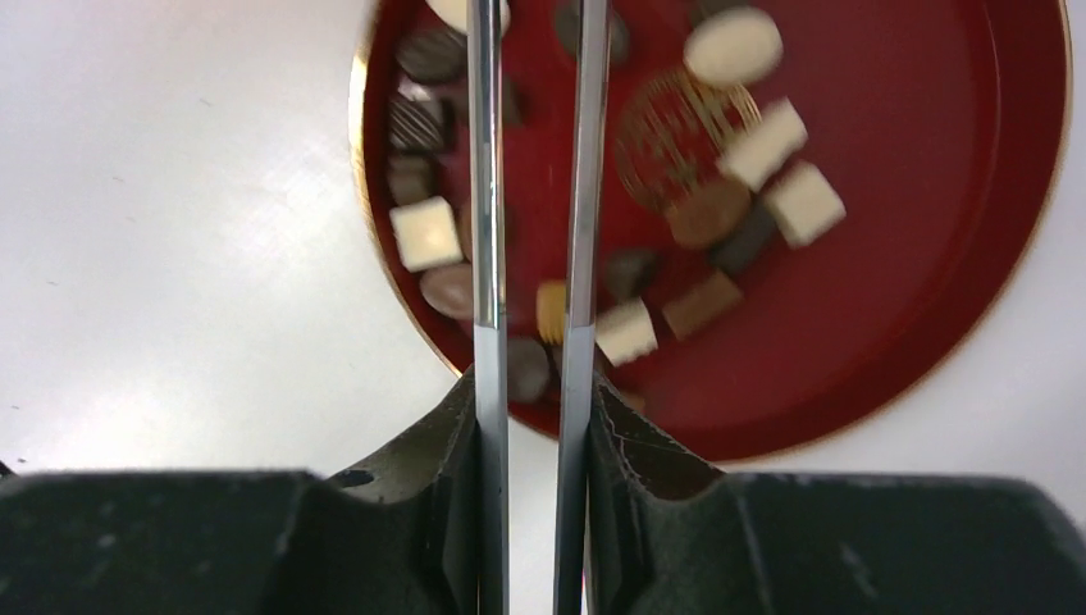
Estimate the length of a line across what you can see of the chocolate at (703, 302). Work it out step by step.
Actual span: about 3.4 cm
Opposite edges: (669, 326), (733, 283)
Apparent span = sqrt((733 - 669)^2 + (326 - 283)^2) = 77 px
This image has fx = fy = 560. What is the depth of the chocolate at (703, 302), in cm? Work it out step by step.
Distance from the camera = focal length * actual span / apparent span = 560 * 3.4 / 77 = 24.7 cm
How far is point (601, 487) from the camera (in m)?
0.09
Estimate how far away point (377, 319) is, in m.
0.28
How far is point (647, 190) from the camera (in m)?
0.26
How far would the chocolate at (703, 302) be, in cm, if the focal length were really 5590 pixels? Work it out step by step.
Distance from the camera = focal length * actual span / apparent span = 5590 * 3.4 / 77 = 246.8 cm
